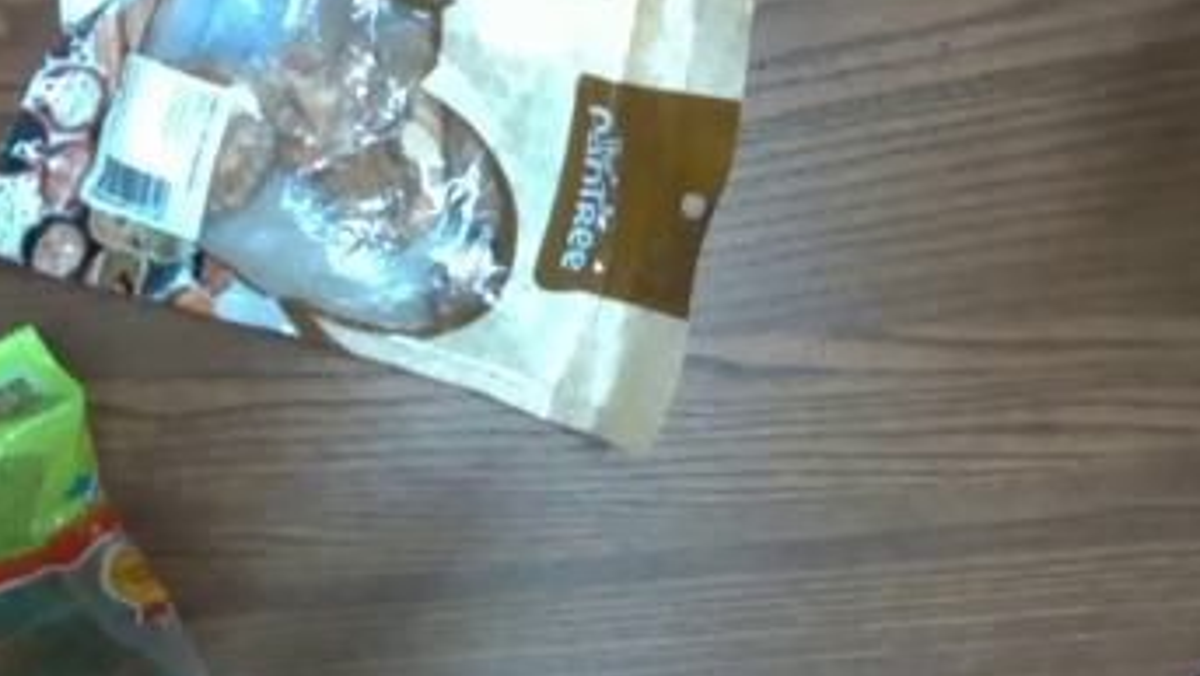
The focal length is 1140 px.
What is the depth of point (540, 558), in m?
0.39
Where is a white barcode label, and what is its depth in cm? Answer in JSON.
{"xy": [152, 155], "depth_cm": 34.0}
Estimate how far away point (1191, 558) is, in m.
0.42
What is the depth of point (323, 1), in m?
0.34
